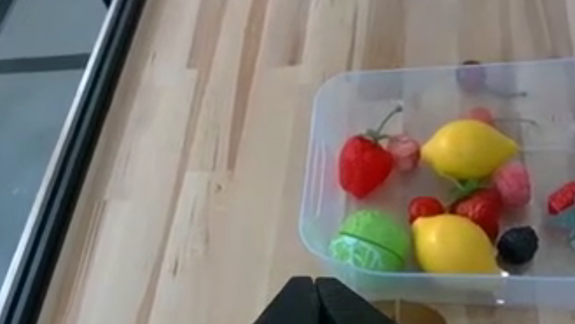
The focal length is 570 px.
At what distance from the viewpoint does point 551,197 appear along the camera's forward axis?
38.1 centimetres

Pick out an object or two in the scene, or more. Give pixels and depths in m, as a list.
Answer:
- green ball [373,239]: 0.376 m
- strawberry [367,165]: 0.424 m

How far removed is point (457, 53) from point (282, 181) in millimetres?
186

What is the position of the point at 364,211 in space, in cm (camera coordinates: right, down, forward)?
(5.2, 3.4, 38.5)

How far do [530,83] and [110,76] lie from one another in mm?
377

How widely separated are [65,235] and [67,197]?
0.116 feet

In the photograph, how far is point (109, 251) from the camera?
1.457 feet

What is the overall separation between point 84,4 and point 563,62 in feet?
6.329

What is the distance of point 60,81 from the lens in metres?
1.835

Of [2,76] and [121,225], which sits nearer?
[121,225]

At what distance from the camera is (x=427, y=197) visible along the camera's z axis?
392mm

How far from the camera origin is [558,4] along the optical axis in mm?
492

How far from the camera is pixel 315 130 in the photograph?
1.364 ft

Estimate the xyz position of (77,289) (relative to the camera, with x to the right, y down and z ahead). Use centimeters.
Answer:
(-16.4, 10.0, 43.0)

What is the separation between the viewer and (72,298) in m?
0.427

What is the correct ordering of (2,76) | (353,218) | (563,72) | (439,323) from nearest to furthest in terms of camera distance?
(439,323)
(353,218)
(563,72)
(2,76)

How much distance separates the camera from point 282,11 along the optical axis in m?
0.558

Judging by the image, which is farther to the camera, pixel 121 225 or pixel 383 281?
pixel 121 225
